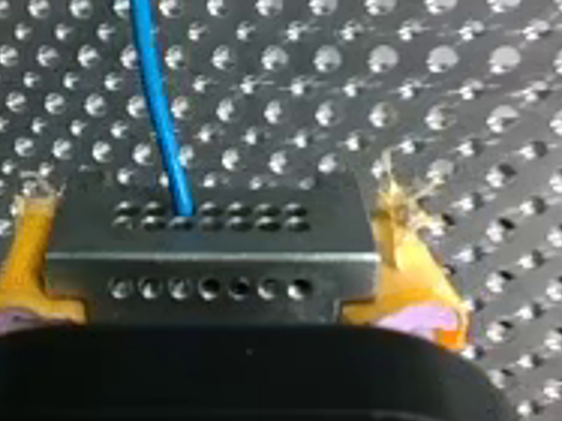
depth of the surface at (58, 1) 14.0 inches.
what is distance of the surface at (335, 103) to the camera 13.0 inches.
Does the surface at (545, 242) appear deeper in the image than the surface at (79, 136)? No.
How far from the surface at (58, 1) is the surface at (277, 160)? 4.3 inches.
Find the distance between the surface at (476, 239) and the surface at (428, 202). 0.8 inches.
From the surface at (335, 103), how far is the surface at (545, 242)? 3.5 inches.
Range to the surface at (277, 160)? 13.7 inches.
